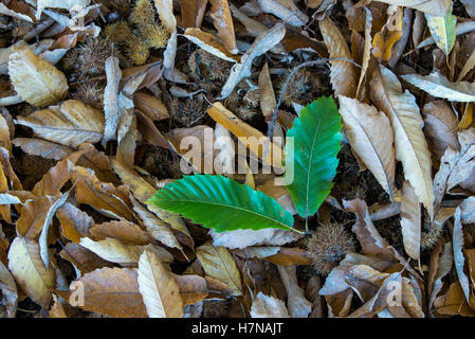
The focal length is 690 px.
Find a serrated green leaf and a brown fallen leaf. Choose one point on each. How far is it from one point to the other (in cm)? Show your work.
Serrated green leaf: pixel (222, 203), depth: about 61.6 cm
Brown fallen leaf: pixel (405, 134), depth: about 63.6 cm
Gap in the image plane: about 18.1 cm
Depth gap = 63.6 - 61.6 = 2.0 cm
Distance = sqrt(gap in the image plane^2 + depth gap^2) = sqrt(18.1^2 + 2.0^2) = 18.2 cm
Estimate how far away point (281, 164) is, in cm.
64.9
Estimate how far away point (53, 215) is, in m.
0.648
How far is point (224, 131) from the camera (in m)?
0.663
